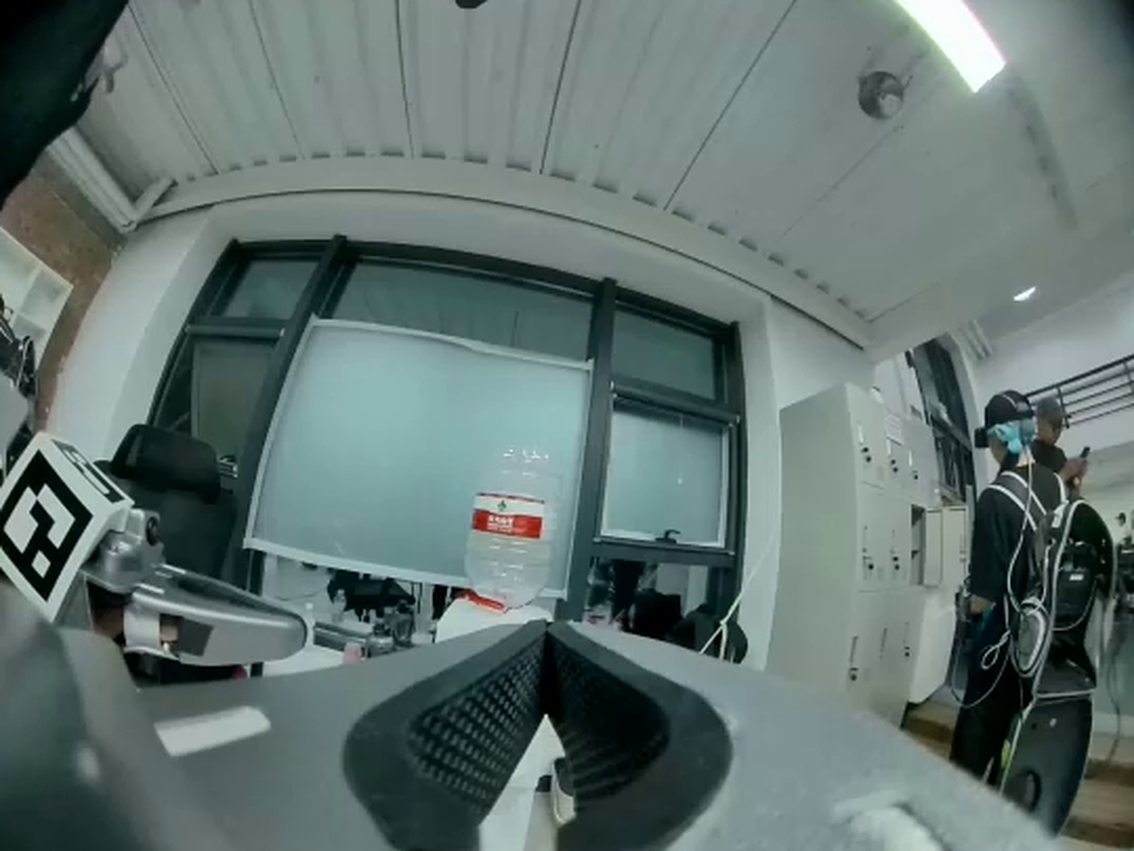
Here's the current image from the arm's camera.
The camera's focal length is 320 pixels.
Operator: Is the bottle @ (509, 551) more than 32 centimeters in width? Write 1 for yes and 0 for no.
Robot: 0
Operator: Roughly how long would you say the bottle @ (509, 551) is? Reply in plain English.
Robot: Tip to tip, the bottle @ (509, 551) measures about 39.5 centimeters.
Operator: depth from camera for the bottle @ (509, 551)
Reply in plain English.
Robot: The z-distance from the camera to the bottle @ (509, 551) is 76.5 centimeters.
